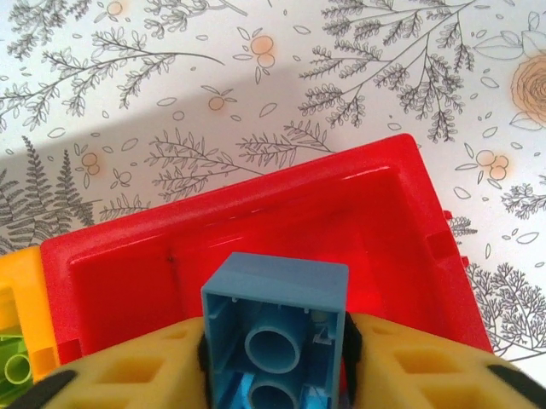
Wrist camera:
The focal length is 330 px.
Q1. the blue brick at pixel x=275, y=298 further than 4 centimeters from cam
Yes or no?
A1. yes

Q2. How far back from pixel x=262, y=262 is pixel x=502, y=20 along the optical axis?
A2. approx. 9.2 centimeters

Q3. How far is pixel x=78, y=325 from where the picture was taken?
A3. approx. 9.7 centimeters

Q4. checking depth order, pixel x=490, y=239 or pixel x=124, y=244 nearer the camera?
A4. pixel x=124, y=244

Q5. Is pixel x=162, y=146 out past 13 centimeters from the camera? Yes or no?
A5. yes

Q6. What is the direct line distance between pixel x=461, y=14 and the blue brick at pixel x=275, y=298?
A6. approx. 19.9 centimeters

